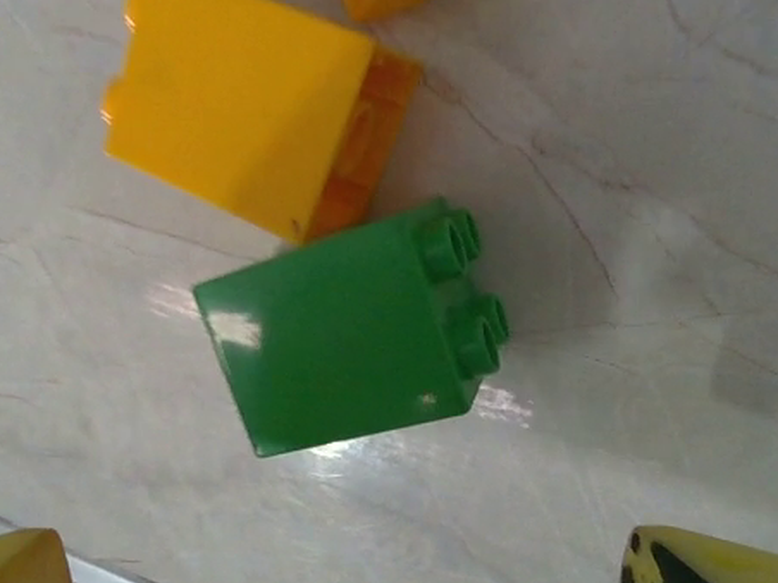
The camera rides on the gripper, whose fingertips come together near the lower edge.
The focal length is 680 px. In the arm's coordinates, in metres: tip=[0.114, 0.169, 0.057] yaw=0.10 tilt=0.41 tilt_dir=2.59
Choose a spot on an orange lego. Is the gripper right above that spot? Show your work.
Orange lego: at (246, 100)
Going straight down, the gripper lands at: (421, 430)
Gap right in the picture: about -0.020 m
Gap up in the picture: about 0.063 m
Picture right, in the arm's axes = (cos(yaw), sin(yaw)) = (cos(0.10), sin(0.10)) = (0.995, 0.100)
Picture up, in the arm's axes = (-sin(yaw), cos(yaw)) = (-0.100, 0.995)
Move = gap right * picture right + gap up * picture up = -0.020 * (0.995, 0.100) + 0.063 * (-0.100, 0.995) = (-0.026, 0.061) m
Target = tip + move = (0.114, 0.169) + (-0.026, 0.061) = (0.088, 0.230) m
Distance to move = sqrt((-0.026)^2 + 0.061^2) = 0.066 m
Lined up (within 0.02 m)? 0.066 >= 0.02, so no
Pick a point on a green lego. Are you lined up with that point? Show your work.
Green lego: at (350, 332)
Going straight down, the gripper lands at: (421, 430)
Gap right in the picture: about -0.004 m
Gap up in the picture: about 0.029 m
Picture right, in the arm's axes = (cos(yaw), sin(yaw)) = (cos(0.10), sin(0.10)) = (0.995, 0.100)
Picture up, in the arm's axes = (-sin(yaw), cos(yaw)) = (-0.100, 0.995)
Move = gap right * picture right + gap up * picture up = -0.004 * (0.995, 0.100) + 0.029 * (-0.100, 0.995) = (-0.007, 0.028) m
Target = tip + move = (0.114, 0.169) + (-0.007, 0.028) = (0.107, 0.197) m
Distance to move = sqrt((-0.007)^2 + 0.028^2) = 0.029 m
Lined up (within 0.02 m)? 0.029 >= 0.02, so no
